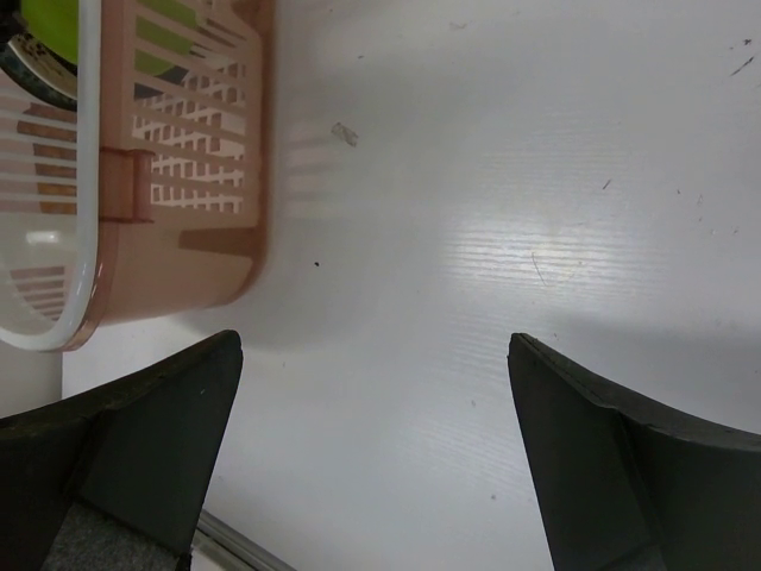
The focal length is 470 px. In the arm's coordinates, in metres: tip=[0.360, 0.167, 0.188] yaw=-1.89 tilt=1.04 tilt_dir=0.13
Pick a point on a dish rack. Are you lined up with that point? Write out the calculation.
Dish rack: at (133, 196)
Going straight down, the gripper lands at: (547, 319)
Gap right in the picture ≈ -0.207 m
Gap up in the picture ≈ 0.075 m
Picture right, in the arm's axes = (cos(yaw), sin(yaw)) = (cos(-1.89), sin(-1.89)) = (-0.314, -0.949)
Picture up, in the arm's axes = (-sin(yaw), cos(yaw)) = (0.949, -0.314)
Move = gap right × picture right + gap up × picture up = -0.207 × (-0.314, -0.949) + 0.075 × (0.949, -0.314) = (0.136, 0.173) m
Goal = tip + move = (0.360, 0.167) + (0.136, 0.173) = (0.496, 0.340) m
Length of the move = √(0.136² + 0.173²) = 0.220 m
Lined up (within 0.02 m)? 0.220 ≥ 0.02, so no
